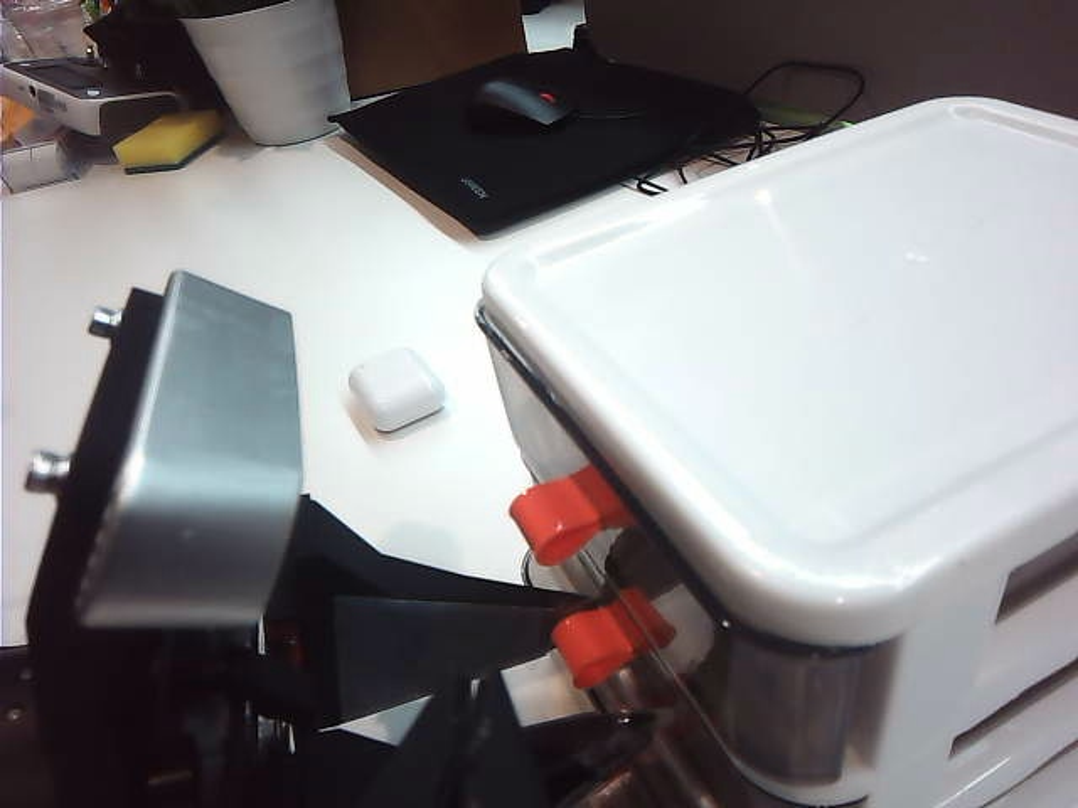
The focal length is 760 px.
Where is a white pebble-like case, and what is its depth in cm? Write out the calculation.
Pixel: (400, 388)
Edges: (362, 410), (430, 369)
Span in the image = √((430 - 362)² + (410 - 369)²) = 79 px
Physical span ≈ 4.2 cm
Depth = focal length × physical span / span in the image = 760 × 4.2 / 79 = 40.4 cm
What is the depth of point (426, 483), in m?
0.377
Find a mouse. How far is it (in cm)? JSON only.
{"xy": [524, 105], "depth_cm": 68.6}
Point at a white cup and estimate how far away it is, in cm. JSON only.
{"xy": [272, 58], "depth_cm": 78.7}
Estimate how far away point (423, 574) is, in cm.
19.9
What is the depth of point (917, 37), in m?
0.491
